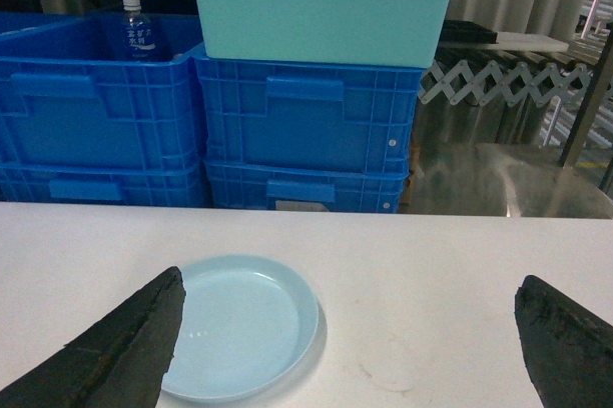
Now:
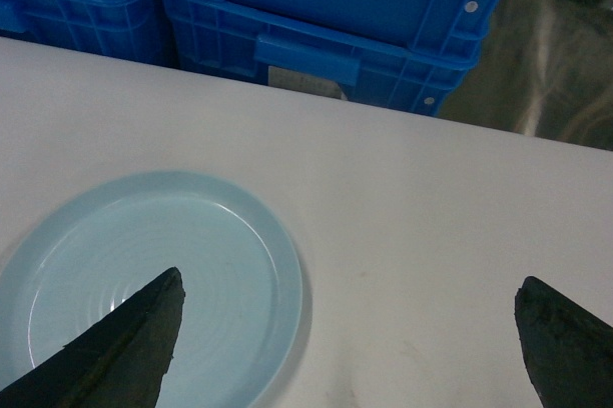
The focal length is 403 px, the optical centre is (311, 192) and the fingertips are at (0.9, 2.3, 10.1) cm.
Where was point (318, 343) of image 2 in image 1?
[333, 340]
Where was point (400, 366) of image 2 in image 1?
[390, 347]
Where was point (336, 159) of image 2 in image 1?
[329, 243]
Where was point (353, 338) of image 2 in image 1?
[356, 335]
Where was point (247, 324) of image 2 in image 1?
[283, 335]
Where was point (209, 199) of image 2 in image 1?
[249, 272]
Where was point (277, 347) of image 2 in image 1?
[306, 342]
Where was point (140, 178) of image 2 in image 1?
[204, 264]
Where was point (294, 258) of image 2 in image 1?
[310, 294]
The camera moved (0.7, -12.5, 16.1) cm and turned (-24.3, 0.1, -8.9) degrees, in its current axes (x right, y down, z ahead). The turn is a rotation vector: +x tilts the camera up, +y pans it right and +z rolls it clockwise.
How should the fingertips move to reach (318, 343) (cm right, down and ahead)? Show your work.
Same point in image 1: (333, 340)
Lens distortion: small
With the camera's turn undone = (333, 340) rotated by (24.3, -0.1, 8.9) degrees = (322, 165)
Disparity in y = 165 - 343 = -178 px
Pixels from centre = 165 - 192 = -27 px
Depth = (focal length · move down - pixels from centre · move ahead) / disparity = (403 · (-12.5) - (-27) · 16.1) / (-178) = (-5037.5 - (-434.7)) / (-178) = -4602.8 / (-178) = 25.9 cm
Right of the camera = (x - centre x) · depth / focal length = (318 - 311) · 25.9 / 403 = 0.4 cm
Down from the camera = (y - centre y) · depth / focal length = (343 - 192) · 25.9 / 403 = 9.7 cm
Offset = (right, down, depth) - fingertips = (0.4, 9.7, 25.9) - (0.9, 2.3, 10.1) = (-0.5, 7.4, 15.8) cm
Would the fingertips close on that exact spot? no
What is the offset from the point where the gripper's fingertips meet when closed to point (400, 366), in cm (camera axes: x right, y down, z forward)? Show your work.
Same point in image 1: (390, 347)
Lens distortion: small
With the camera's turn undone = (390, 347) rotated by (24.3, -0.1, 8.9) degrees = (373, 179)
Disparity in y = 179 - 366 = -187 px
Pixels from centre = 179 - 192 = -13 px
Depth = (focal length · move down - pixels from centre · move ahead) / disparity = (403 · (-12.5) - (-13) · 16.1) / (-187) = (-5037.5 - (-209.3)) / (-187) = -4828.2 / (-187) = 25.8 cm
Right of the camera = (x - centre x) · depth / focal length = (400 - 311) · 25.8 / 403 = 5.7 cm
Down from the camera = (y - centre y) · depth / focal length = (366 - 192) · 25.8 / 403 = 11.1 cm
Offset = (right, down, depth) - fingertips = (5.7, 11.1, 25.8) - (0.9, 2.3, 10.1) = (4.8, 8.8, 15.7) cm
Would the fingertips close on that exact spot? no
